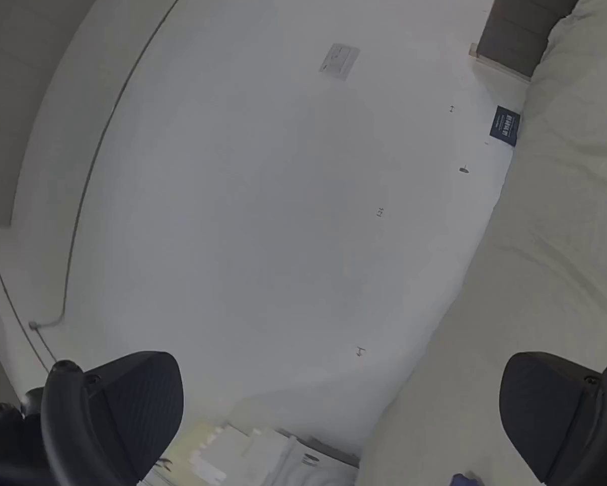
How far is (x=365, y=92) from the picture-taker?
127.5 centimetres

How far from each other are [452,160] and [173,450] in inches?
77.80

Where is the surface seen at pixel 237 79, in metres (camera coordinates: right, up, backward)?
(-0.421, 0.962, -1.505)

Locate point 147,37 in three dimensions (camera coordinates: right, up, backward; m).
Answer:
(-1.376, 1.659, -1.771)

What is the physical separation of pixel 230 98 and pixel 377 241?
1.166 meters

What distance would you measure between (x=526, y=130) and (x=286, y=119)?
1.152 metres

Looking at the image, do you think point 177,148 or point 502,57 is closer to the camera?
point 502,57

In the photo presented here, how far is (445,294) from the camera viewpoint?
1.175 metres

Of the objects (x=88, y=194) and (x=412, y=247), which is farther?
(x=88, y=194)

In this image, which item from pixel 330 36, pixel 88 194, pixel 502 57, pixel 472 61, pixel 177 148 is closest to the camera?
pixel 502 57

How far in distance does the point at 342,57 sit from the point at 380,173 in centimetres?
69.0

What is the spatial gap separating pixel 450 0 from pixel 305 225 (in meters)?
1.576

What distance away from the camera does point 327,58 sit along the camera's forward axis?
4.377 feet

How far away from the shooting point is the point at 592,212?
0.350 metres

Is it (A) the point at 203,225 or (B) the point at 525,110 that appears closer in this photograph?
(B) the point at 525,110

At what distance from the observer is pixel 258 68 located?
146.1 centimetres

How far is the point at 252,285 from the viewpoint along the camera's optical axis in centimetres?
147.5

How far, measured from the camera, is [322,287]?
1360mm

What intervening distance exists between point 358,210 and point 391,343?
652mm

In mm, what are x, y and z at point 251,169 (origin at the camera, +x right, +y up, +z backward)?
(-277, 383, -1467)

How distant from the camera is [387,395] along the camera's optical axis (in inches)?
49.90

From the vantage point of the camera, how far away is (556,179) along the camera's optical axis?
52.3 cm

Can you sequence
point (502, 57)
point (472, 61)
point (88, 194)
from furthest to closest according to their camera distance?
1. point (88, 194)
2. point (472, 61)
3. point (502, 57)
